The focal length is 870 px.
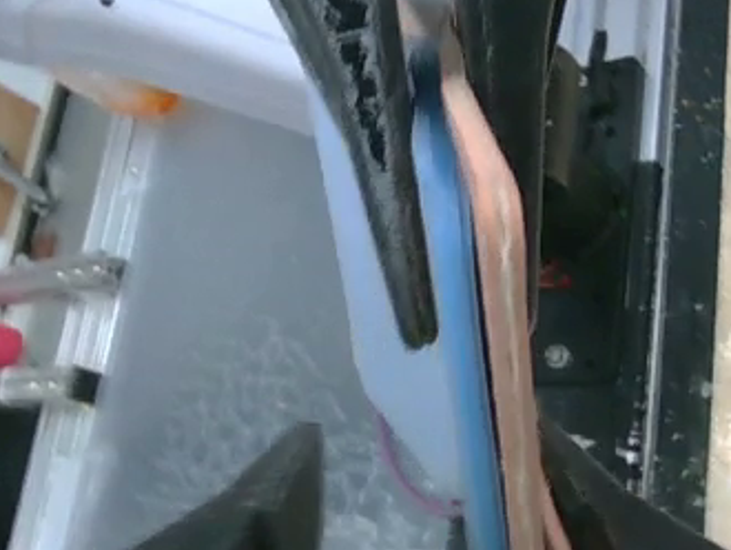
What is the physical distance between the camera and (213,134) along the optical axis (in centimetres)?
79.6

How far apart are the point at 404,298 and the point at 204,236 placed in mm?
656

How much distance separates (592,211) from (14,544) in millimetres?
582

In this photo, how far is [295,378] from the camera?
624 mm

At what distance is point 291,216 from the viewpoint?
68.6cm

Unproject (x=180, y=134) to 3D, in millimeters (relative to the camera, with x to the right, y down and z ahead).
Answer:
(-171, -129, 833)

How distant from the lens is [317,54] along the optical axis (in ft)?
0.341

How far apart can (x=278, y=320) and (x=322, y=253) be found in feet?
0.198

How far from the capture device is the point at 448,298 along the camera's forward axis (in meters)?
0.097

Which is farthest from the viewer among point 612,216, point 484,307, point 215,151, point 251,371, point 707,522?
point 215,151

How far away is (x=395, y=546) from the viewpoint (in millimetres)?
518

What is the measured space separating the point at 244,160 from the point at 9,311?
0.377 metres

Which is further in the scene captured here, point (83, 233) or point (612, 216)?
point (83, 233)

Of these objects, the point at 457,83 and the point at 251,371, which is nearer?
the point at 457,83

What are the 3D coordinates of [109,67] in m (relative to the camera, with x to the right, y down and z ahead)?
(-0.106, -0.086, 0.377)

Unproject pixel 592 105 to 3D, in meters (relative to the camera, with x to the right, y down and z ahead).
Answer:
(0.138, -0.102, 0.526)

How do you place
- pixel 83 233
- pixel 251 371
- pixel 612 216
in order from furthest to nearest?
pixel 83 233 → pixel 251 371 → pixel 612 216

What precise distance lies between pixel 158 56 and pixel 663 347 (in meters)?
0.290

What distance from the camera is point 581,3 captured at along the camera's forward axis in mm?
571

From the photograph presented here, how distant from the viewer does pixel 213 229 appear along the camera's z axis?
0.749 m

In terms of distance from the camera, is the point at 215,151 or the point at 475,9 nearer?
the point at 475,9

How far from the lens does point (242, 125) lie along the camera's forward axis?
0.772 m
